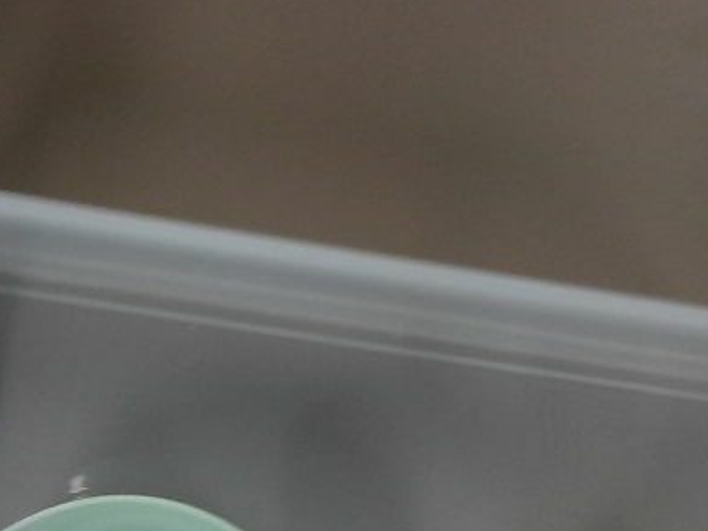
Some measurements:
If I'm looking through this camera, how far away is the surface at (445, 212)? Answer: The surface at (445, 212) sits about 29.4 centimeters away.
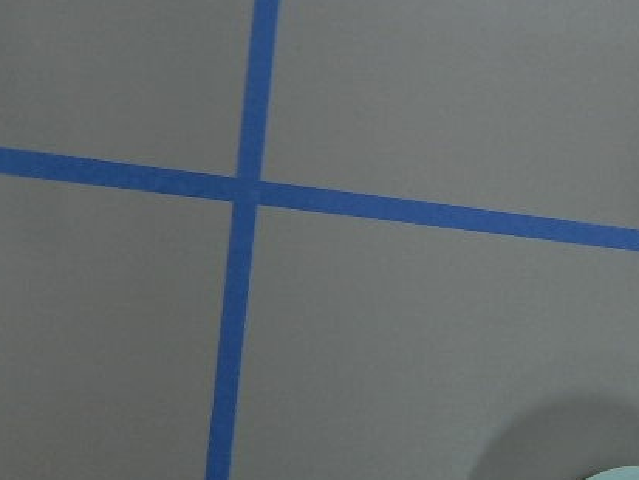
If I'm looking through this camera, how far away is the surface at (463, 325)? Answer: The surface at (463, 325) sits about 31.9 centimeters away.
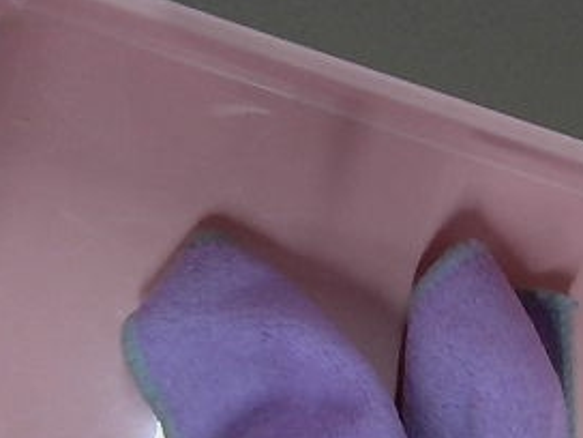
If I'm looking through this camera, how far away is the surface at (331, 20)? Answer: The surface at (331, 20) sits about 28.8 centimeters away.
